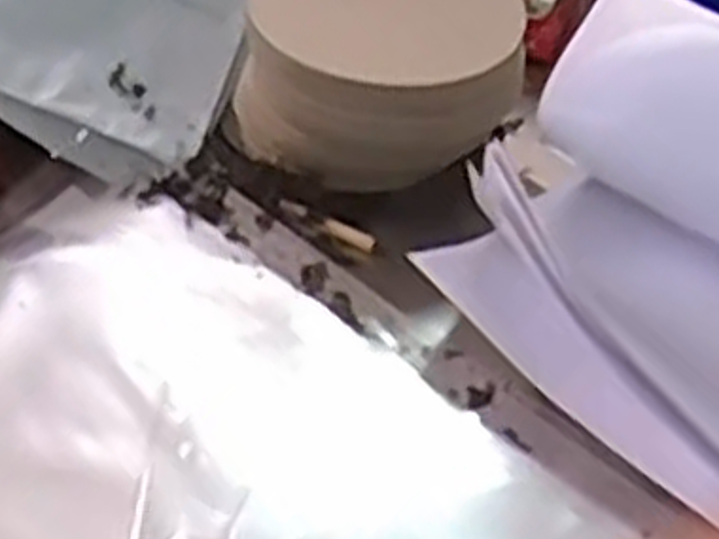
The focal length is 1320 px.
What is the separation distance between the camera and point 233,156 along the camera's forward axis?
0.68 meters

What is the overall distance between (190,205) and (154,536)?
201mm

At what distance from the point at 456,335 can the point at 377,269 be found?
0.218 feet

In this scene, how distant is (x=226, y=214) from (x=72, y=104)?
9.5cm

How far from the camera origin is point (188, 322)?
603 millimetres

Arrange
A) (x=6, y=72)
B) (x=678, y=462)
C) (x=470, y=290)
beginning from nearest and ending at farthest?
(x=678, y=462)
(x=470, y=290)
(x=6, y=72)

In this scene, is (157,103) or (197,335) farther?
(157,103)

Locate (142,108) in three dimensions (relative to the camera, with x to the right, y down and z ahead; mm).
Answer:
(-112, -83, 682)

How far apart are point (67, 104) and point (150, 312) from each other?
0.13 meters

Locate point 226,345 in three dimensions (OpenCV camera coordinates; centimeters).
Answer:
(-6.0, 3.4, 59.2)

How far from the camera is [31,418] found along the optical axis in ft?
1.85

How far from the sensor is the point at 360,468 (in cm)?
54.2

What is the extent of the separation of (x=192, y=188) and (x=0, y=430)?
6.57 inches

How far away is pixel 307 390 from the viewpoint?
0.57 m

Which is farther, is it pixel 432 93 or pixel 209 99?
pixel 209 99

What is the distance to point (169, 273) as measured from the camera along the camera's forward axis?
0.62 m

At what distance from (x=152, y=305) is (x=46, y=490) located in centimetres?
10.7

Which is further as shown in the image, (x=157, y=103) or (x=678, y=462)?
(x=157, y=103)

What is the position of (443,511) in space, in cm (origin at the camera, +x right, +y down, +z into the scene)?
(3.3, 9.6, 52.8)

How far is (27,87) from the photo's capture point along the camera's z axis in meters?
0.66

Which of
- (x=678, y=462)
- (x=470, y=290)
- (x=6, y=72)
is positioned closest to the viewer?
(x=678, y=462)

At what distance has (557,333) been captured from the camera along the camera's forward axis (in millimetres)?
550

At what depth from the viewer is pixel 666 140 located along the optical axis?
0.59 meters
